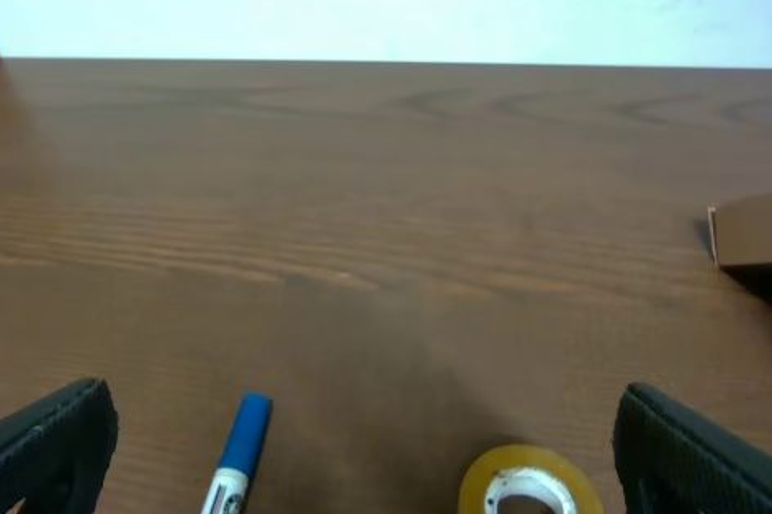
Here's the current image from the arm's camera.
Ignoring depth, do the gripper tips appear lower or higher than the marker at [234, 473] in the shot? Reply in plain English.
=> In the shot, the gripper tips appear higher than the marker at [234, 473].
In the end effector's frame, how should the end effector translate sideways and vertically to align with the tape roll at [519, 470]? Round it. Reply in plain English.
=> To line the gripper up with the tape roll at [519, 470] in its own frame, it should move 3 inches right and 5 inches down.
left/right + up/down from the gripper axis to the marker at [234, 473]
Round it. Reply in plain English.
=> To line the gripper up with the marker at [234, 473] in its own frame, it should move 2 inches left and 5 inches down.
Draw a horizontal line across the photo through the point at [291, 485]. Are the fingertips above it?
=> Yes.
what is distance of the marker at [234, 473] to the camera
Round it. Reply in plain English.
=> The distance between the camera and the marker at [234, 473] comes out to 9 inches.
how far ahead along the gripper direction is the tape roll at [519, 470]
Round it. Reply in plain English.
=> The remaining forward travel before the fingers are even with the tape roll at [519, 470] is 3 inches.
